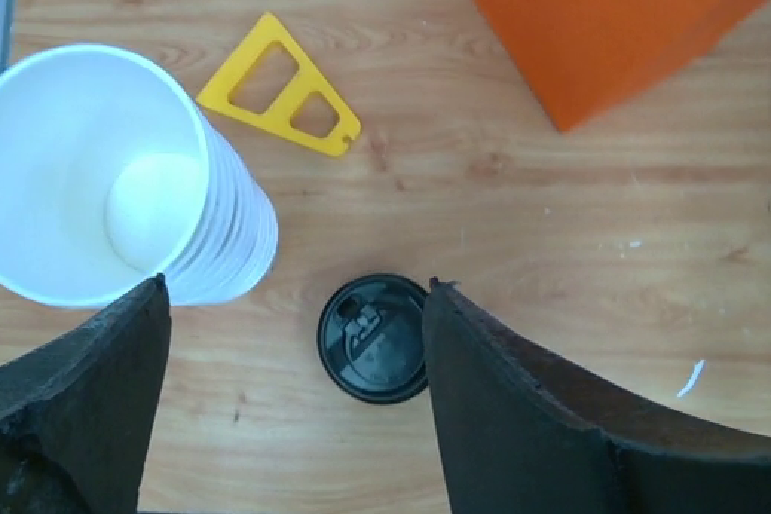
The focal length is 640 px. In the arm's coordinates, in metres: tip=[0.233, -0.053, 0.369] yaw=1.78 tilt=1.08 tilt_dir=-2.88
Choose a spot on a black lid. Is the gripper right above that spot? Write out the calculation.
Black lid: pixel (372, 315)
Where the gripper would land: (340, 325)
Offset right in the picture ~ 0.023 m
Offset up in the picture ~ 0.006 m
Picture right, in the arm's axes = (cos(yaw), sin(yaw)) = (cos(1.78), sin(1.78)) = (-0.208, 0.978)
Picture up, in the arm's axes = (-sin(yaw), cos(yaw)) = (-0.978, -0.208)
Move = offset right * picture right + offset up * picture up = 0.023 * (-0.208, 0.978) + 0.006 * (-0.978, -0.208) = (-0.011, 0.021) m
Goal = tip + move = (0.233, -0.053) + (-0.011, 0.021) = (0.222, -0.032) m
Length of the move = sqrt((-0.011)**2 + 0.021**2) = 0.024 m
Lined up (within 0.02 m)? 0.024 >= 0.02, so no
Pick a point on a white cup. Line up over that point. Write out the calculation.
White cup: pixel (109, 196)
Where the gripper would land: (340, 325)
Offset right in the picture ~ -0.106 m
Offset up in the picture ~ 0.056 m
Picture right, in the arm's axes = (cos(yaw), sin(yaw)) = (cos(1.78), sin(1.78)) = (-0.208, 0.978)
Picture up, in the arm's axes = (-sin(yaw), cos(yaw)) = (-0.978, -0.208)
Move = offset right * picture right + offset up * picture up = -0.106 * (-0.208, 0.978) + 0.056 * (-0.978, -0.208) = (-0.033, -0.115) m
Goal = tip + move = (0.233, -0.053) + (-0.033, -0.115) = (0.200, -0.168) m
Length of the move = sqrt((-0.033)**2 + (-0.115)**2) = 0.120 m
Lined up before the move (within 0.02 m)? 0.120 >= 0.02, so no
